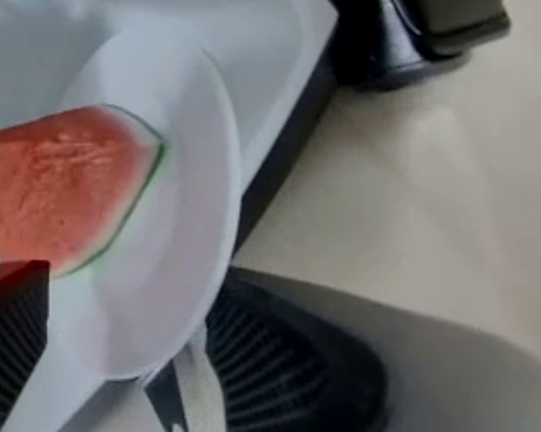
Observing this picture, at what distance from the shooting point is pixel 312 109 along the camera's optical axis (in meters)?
0.112

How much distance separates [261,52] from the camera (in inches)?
3.73

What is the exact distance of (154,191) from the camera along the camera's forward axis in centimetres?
11.7

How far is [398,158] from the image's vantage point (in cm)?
13.3

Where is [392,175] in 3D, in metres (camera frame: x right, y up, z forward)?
(0.049, 0.014, 0.134)

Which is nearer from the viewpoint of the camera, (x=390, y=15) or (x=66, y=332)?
(x=390, y=15)

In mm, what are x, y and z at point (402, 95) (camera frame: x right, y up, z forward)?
(57, 46, 130)

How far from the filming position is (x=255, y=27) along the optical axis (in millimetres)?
92

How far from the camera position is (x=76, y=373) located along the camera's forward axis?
0.146m

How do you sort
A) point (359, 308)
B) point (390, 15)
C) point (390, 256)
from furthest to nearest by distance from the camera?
1. point (390, 256)
2. point (390, 15)
3. point (359, 308)

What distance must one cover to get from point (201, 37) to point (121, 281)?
4.17 inches

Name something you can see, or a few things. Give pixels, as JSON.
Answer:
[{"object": "watermelon slice", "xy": [54, 179]}]

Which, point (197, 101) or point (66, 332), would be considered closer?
point (197, 101)

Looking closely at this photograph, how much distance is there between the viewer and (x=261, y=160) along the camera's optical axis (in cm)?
10.7

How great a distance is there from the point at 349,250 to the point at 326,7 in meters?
0.094

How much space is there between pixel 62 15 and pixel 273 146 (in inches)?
8.17

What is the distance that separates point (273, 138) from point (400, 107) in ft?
0.204

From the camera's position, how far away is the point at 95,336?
13.4cm
